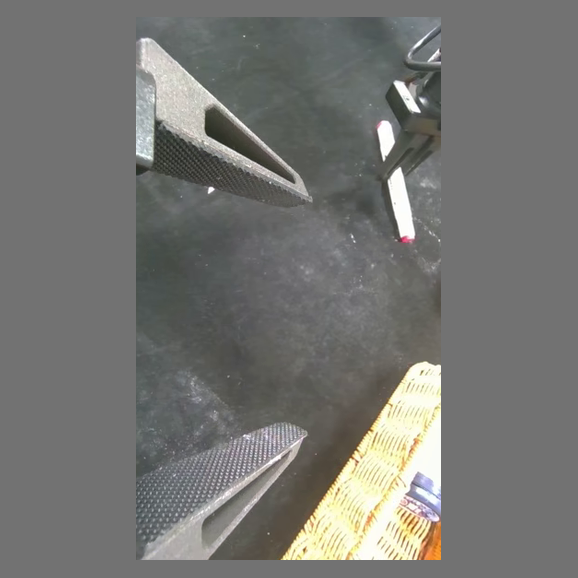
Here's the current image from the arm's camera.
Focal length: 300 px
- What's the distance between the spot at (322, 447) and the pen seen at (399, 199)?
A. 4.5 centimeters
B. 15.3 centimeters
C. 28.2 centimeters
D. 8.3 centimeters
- C
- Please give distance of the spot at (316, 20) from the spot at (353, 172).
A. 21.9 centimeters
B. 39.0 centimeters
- A
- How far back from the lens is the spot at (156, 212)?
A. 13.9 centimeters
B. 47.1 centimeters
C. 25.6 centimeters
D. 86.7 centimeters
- C
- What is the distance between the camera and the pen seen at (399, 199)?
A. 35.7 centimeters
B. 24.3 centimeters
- A
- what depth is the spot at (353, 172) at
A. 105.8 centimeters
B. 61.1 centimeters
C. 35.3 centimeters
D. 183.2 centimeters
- C
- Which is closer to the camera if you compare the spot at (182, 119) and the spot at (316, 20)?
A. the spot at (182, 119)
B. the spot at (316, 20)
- A
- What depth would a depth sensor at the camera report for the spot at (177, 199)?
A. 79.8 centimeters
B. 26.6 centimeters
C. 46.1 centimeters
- B
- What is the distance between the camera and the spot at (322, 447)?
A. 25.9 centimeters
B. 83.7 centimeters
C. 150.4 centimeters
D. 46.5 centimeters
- A
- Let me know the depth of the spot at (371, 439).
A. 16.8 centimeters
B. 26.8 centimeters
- B
